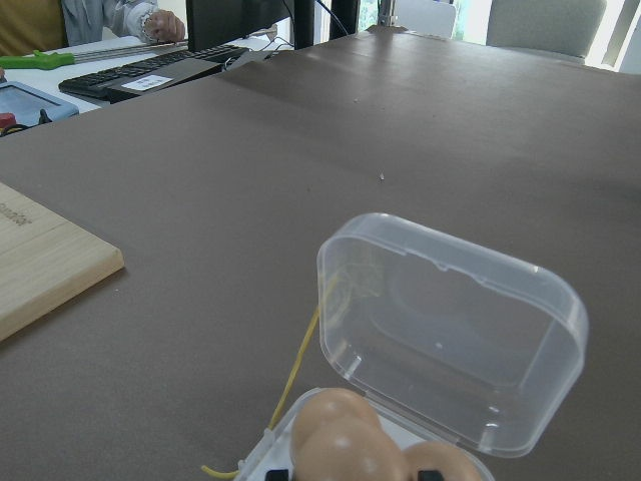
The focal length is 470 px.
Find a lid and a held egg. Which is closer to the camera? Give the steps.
Lid: at (451, 331), depth ≈ 19.6 cm
Held egg: at (342, 446), depth ≈ 15.5 cm
Comparison: 15.5 < 19.6
Answer: held egg
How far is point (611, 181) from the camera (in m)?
0.53
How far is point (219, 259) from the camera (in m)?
0.38
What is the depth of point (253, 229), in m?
0.41
